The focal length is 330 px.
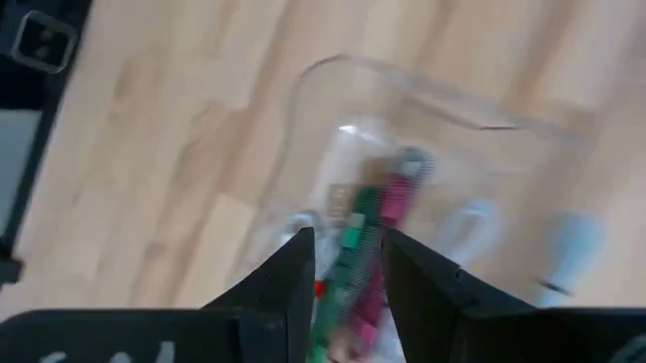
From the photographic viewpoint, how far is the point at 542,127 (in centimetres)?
25.9

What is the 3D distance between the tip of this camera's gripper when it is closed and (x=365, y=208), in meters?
0.170

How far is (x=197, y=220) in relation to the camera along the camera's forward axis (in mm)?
322

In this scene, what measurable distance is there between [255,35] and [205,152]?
0.119 m

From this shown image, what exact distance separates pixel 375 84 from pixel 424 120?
0.052 m

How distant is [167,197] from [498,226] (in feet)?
0.998

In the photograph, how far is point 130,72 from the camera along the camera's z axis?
32.9 cm

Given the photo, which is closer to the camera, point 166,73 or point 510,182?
point 510,182

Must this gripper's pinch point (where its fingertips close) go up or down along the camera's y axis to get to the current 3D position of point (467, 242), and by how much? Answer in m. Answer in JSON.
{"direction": "down", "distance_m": 0.030}

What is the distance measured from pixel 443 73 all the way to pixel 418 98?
2.8cm

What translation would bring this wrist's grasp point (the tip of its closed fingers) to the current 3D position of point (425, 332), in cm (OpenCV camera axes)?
(1.3, 1.5, -3.5)

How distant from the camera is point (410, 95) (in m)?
0.278

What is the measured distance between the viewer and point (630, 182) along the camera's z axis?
0.817 ft

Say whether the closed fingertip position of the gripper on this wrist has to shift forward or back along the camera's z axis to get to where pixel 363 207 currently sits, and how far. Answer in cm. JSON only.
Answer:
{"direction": "forward", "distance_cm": 16.9}

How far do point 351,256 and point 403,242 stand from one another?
0.188 metres

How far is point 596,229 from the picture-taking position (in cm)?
25.5

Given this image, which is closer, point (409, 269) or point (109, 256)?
point (409, 269)

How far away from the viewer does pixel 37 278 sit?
363 mm

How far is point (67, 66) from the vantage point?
33.6 cm

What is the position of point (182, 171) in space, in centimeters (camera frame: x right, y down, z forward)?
(-13.5, -1.2, 32.3)

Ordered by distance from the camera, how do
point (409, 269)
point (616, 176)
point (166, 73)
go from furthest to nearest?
point (166, 73) > point (616, 176) > point (409, 269)

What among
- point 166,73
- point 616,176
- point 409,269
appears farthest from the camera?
point 166,73

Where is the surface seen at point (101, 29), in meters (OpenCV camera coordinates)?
(-0.223, -0.158, 0.334)

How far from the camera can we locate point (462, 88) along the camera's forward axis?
27.0cm

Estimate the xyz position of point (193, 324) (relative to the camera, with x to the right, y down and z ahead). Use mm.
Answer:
(-14, 15, 36)

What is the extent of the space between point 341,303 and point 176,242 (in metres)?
0.173

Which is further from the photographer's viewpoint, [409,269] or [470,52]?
[470,52]
